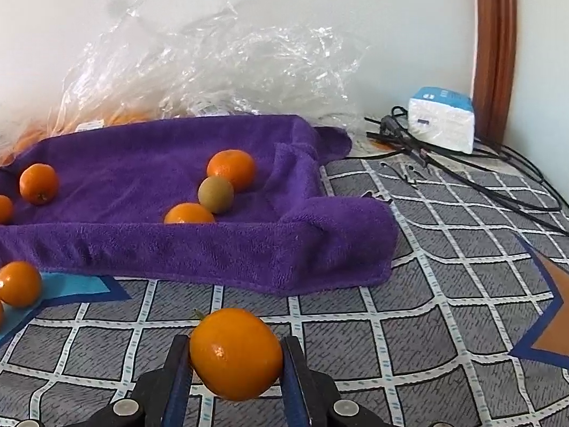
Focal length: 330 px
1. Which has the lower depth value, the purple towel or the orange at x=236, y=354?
The orange.
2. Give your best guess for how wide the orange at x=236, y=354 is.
Approximately 28 mm.
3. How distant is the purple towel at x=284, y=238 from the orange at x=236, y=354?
Approximately 87 mm.
